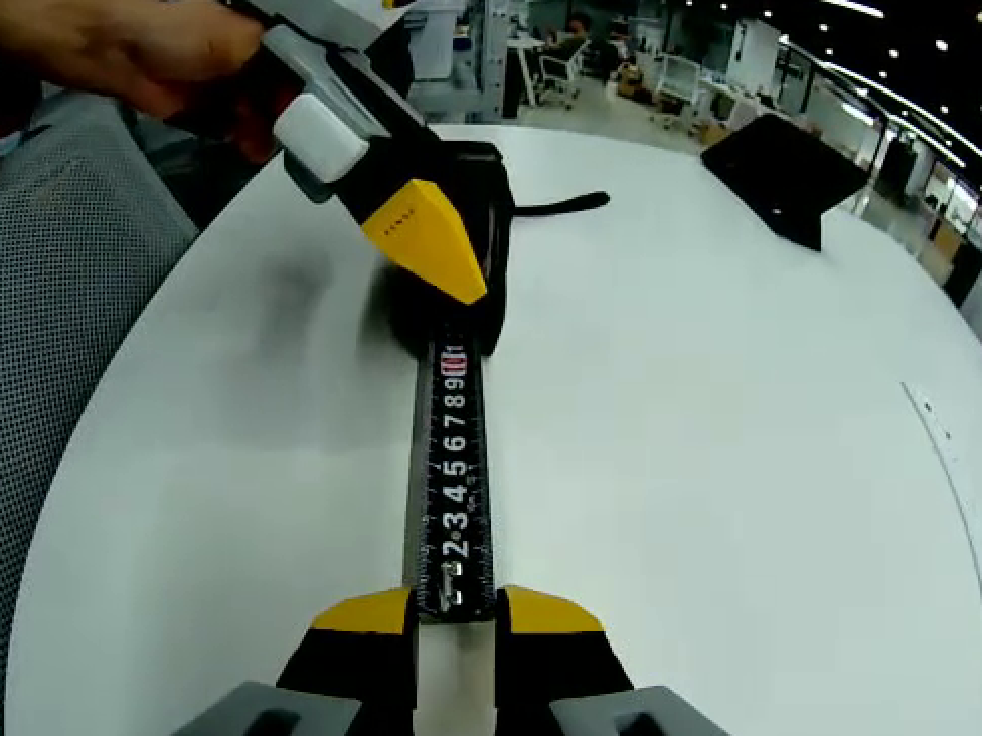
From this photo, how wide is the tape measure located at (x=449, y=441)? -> ~2.4 cm
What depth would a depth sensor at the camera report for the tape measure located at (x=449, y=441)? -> ~14.5 cm
